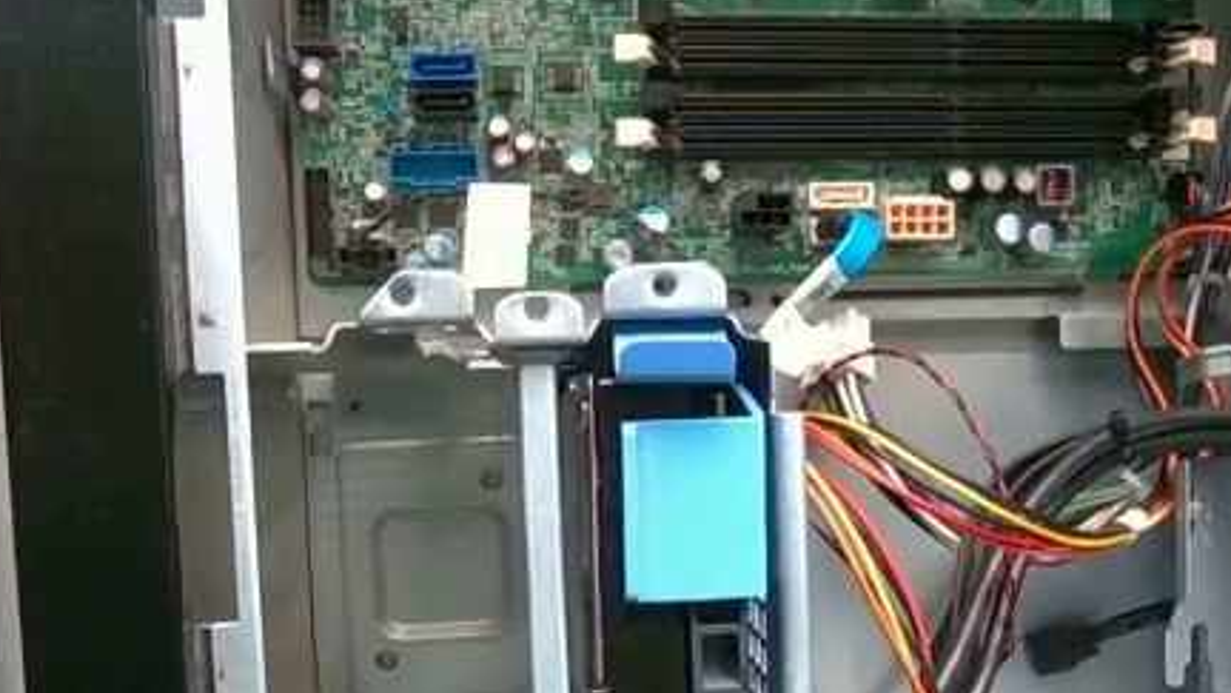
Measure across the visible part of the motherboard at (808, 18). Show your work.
Actual span ≈ 24.0 cm
Opposite edges: (292, 18), (1189, 18)
Apparent span = 1189 - 292 = 897 px
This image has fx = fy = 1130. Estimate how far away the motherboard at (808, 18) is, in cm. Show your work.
Distance = focal length * actual span / apparent span = 1130 * 24.0 / 897 = 30.2 cm
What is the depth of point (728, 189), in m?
0.298
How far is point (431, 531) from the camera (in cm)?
30.9
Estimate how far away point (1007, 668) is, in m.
0.333
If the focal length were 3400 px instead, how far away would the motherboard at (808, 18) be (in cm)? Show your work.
Distance = focal length * actual span / apparent span = 3400 * 24.0 / 897 = 91.0 cm
